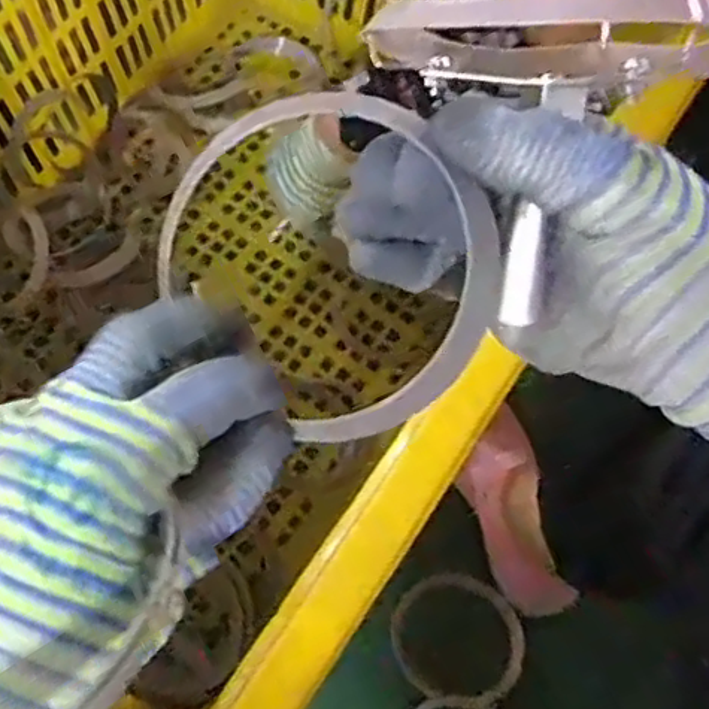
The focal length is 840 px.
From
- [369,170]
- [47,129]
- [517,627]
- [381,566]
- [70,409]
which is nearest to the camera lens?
[70,409]

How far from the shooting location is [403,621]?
0.78 metres

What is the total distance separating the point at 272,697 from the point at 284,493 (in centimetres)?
43.9

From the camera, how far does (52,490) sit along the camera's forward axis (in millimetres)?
215

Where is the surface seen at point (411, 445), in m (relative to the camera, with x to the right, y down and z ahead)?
(0.027, 0.045, 0.425)

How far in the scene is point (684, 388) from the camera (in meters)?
0.28

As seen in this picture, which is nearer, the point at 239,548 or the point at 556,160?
the point at 556,160

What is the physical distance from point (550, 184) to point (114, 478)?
149 mm

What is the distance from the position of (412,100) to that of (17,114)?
27.20 inches

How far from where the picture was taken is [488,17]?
0.22 metres

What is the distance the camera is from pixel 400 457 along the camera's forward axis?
0.42 metres

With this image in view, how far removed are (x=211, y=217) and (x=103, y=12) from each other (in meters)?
0.25

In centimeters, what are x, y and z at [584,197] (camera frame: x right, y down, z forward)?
(6.5, -4.5, 24.7)

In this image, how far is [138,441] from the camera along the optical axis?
22.4 centimetres

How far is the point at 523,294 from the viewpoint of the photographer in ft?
0.92

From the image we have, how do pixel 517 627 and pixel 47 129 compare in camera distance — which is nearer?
pixel 517 627

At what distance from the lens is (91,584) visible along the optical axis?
0.713ft

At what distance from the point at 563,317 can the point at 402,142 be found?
8.0cm

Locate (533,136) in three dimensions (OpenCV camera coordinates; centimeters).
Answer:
(5.1, -6.4, 24.9)

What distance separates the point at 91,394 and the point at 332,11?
901mm

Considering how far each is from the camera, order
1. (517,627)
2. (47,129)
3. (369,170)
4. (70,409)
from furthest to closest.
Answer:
(47,129)
(517,627)
(369,170)
(70,409)

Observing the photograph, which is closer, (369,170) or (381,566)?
(369,170)

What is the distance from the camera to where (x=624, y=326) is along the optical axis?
267 millimetres
